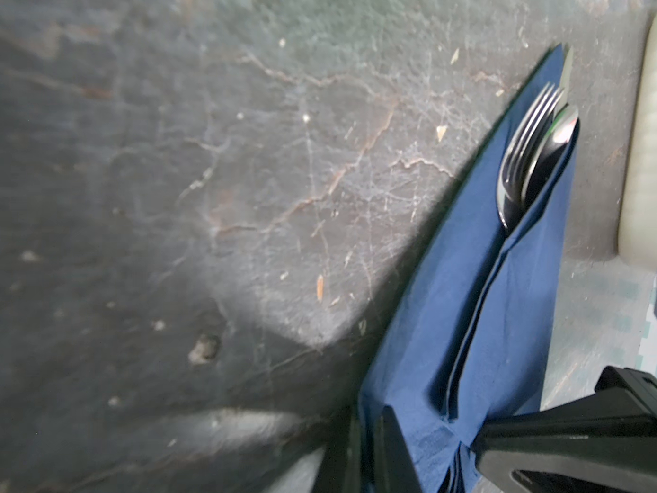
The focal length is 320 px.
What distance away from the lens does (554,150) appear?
0.447ft

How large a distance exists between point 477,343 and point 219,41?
129mm

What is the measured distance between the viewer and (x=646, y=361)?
1.682 ft

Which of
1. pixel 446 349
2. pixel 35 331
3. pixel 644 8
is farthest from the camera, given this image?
pixel 644 8

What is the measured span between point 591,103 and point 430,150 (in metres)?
0.167

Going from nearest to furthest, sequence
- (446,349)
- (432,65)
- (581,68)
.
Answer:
(432,65) < (446,349) < (581,68)

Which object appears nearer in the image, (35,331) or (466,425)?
(35,331)

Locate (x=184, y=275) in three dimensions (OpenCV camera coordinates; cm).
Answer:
(-2.9, 0.5, 6.9)

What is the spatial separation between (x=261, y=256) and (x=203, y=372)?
1.05 inches

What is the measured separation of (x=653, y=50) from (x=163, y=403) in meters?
0.385

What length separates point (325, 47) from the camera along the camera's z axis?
78mm

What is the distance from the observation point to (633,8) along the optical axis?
0.675 feet

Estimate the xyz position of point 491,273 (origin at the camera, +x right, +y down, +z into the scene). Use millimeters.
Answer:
(70, 11, 129)

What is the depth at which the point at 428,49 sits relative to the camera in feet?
0.319

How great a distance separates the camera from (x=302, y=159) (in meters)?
0.080

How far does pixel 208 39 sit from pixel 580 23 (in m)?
0.201

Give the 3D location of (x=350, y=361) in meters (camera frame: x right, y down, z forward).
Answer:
(0.007, 0.033, 0.099)

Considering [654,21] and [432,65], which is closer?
[432,65]

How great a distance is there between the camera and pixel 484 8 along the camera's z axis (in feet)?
0.358

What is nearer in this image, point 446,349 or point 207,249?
point 207,249

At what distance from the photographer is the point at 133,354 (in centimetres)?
6.6

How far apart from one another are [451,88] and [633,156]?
27.2cm

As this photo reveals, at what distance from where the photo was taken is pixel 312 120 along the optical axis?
79 mm
